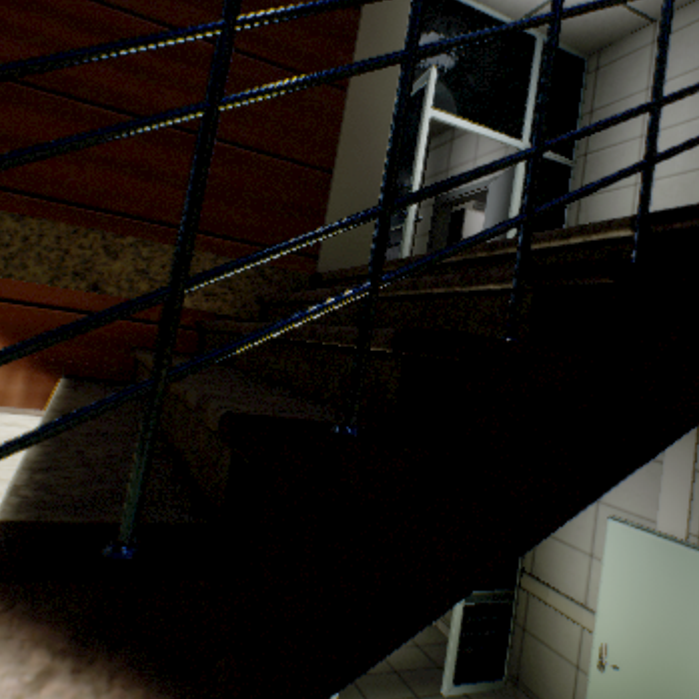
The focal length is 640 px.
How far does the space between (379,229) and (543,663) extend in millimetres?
6328

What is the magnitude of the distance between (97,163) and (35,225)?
41cm

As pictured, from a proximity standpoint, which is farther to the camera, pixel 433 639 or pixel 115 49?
pixel 433 639

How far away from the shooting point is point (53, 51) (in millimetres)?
3181

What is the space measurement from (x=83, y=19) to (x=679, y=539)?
5.12 meters

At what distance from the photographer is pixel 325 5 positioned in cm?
94

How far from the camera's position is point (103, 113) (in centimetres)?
327

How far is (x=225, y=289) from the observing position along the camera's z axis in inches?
137

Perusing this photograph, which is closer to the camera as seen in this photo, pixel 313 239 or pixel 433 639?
pixel 313 239

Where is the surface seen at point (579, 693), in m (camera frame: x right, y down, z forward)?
(2.07, 3.01, 5.66)

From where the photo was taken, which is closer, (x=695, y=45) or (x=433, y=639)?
(x=695, y=45)

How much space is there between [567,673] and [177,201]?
17.3 ft

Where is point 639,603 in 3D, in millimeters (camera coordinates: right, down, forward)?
(2309, 1985, 4919)

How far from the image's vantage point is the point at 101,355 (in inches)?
131

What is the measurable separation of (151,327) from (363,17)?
6.99 feet

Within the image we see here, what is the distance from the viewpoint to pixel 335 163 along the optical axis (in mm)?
3649

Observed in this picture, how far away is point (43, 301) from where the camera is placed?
3.24m

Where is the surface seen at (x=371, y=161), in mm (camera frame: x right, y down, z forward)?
(151, -1121, 3716)

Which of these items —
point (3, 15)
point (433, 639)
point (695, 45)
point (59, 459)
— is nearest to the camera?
point (59, 459)

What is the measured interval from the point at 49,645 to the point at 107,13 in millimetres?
3269

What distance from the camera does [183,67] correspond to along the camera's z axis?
3373mm

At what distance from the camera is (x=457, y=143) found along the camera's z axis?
936cm

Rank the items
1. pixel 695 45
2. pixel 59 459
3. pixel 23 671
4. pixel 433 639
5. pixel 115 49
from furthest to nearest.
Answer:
pixel 433 639, pixel 695 45, pixel 59 459, pixel 115 49, pixel 23 671
